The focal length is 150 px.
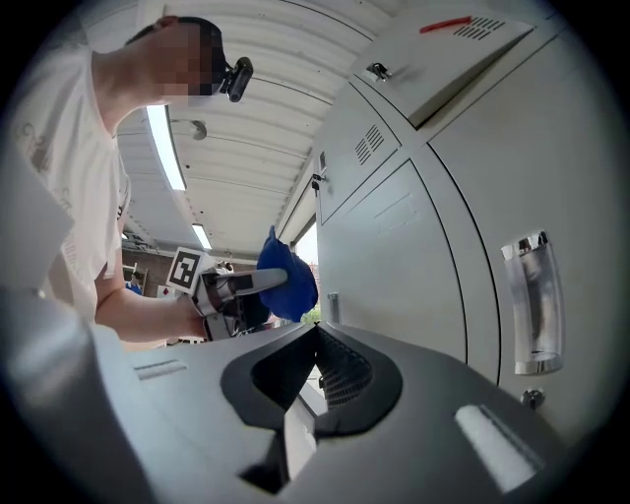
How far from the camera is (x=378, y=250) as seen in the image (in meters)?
0.204

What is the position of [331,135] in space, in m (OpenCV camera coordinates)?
(0.045, -0.358, 0.403)

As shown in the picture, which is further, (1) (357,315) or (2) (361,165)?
(2) (361,165)

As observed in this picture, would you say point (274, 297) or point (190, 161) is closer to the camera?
point (274, 297)

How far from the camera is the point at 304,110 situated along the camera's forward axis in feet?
3.793

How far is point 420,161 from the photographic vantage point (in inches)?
5.77

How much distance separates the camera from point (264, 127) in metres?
1.283

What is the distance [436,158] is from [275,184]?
2307 millimetres

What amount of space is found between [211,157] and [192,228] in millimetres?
2071

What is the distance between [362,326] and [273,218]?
9.709 feet

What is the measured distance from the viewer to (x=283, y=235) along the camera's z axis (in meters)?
3.181

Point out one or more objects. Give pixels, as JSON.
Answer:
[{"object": "shiny pull handle", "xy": [532, 305]}]

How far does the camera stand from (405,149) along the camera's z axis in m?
0.167

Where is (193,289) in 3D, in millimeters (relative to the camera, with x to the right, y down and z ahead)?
(-169, 56, 165)

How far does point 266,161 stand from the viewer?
172.7 centimetres

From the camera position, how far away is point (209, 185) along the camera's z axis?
1.910 m

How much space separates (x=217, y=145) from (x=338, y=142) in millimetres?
1840

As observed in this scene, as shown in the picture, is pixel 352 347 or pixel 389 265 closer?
pixel 352 347
